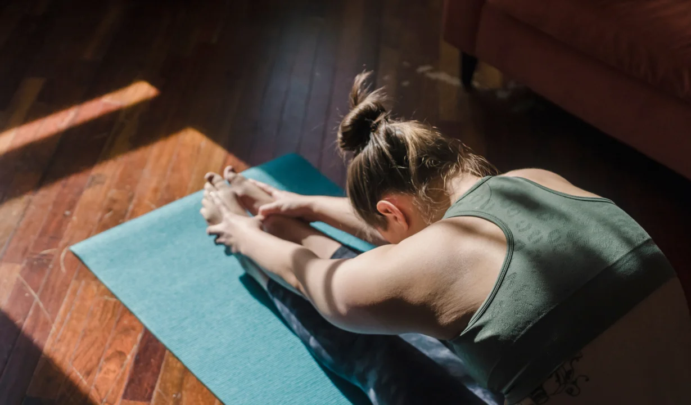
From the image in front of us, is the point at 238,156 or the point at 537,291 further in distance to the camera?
the point at 238,156

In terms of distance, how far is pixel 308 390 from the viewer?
1219mm

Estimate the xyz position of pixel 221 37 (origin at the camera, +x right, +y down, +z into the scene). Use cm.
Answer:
(-44, -59, 207)

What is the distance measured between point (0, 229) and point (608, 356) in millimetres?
1434

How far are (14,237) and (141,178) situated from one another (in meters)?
0.35

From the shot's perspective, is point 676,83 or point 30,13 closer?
point 676,83

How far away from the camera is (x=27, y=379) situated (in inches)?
48.6

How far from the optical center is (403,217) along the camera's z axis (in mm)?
1005

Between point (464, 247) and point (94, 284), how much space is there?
965mm

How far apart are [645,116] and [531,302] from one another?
0.88m

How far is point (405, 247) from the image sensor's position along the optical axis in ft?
2.93

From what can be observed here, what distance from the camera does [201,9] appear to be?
2189 millimetres

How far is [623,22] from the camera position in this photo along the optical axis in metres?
1.36

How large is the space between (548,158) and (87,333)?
134cm

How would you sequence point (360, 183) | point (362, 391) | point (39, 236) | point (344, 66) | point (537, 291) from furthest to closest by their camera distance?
point (344, 66), point (39, 236), point (362, 391), point (360, 183), point (537, 291)

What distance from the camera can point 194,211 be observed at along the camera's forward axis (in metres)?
1.54

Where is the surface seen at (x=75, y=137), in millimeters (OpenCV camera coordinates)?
(-799, -192, 1719)

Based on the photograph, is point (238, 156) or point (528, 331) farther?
point (238, 156)

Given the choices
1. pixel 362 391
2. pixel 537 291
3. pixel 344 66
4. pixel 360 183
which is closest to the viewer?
pixel 537 291

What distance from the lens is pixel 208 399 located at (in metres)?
1.21

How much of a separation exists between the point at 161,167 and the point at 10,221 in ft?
1.32

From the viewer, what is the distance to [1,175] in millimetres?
1613

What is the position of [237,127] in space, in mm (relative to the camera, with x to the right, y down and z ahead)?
(-332, -229, 1783)
